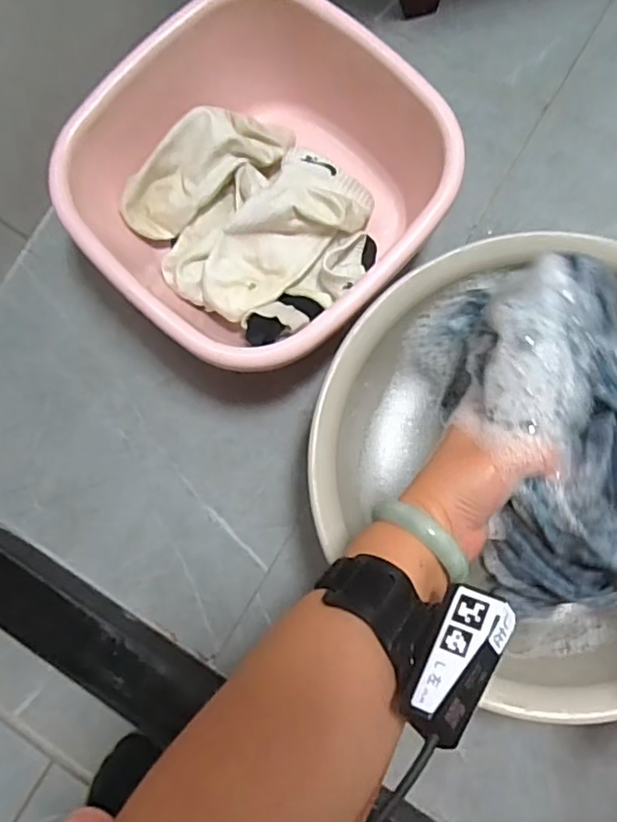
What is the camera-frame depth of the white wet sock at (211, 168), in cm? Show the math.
Edge pixels: (138, 234), (255, 118)
Physical size across the line of sight ≈ 15.9 cm
Apparent size = √((255 − 138)² + (234 − 118)²) = 165 px
Focal length ≈ 600 px
Depth = focal length × physical size ÷ apparent size = 600 × 15.9 ÷ 165 = 57.8 cm
